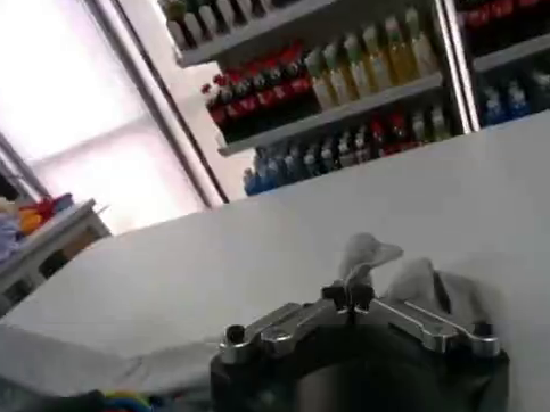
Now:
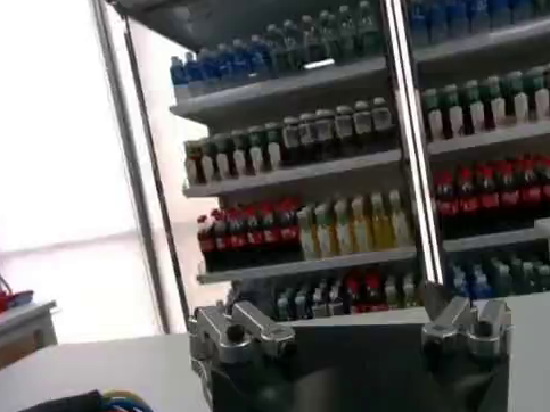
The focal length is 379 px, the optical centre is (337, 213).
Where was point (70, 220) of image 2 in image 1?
[79, 118]
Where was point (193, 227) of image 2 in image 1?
[199, 99]
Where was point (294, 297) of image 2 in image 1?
[320, 152]
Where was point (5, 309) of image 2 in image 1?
[52, 214]
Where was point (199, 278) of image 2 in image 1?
[221, 151]
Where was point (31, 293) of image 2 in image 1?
[70, 195]
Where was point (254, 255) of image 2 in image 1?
[269, 116]
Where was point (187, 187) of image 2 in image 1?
[179, 55]
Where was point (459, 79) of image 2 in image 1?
out of view
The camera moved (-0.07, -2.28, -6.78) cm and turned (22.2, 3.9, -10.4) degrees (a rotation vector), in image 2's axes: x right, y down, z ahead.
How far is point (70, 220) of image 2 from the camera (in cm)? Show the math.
Same point in image 1: (79, 118)
Lens distortion: small
With the camera's turn undone = (79, 118) rotated by (-22.2, -3.9, 10.4) degrees = (61, 218)
Parallax in x = 61 - 70 = -9 px, too small to triangulate
Depth by eye ~ 236.3 cm
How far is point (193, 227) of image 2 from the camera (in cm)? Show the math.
Same point in image 1: (199, 99)
Lens distortion: small
With the camera's turn undone = (199, 99) rotated by (-22.2, -3.9, 10.4) degrees = (186, 223)
Parallax in x = 186 - 193 = -7 px, too small to triangulate
Depth by eye ~ 221.7 cm
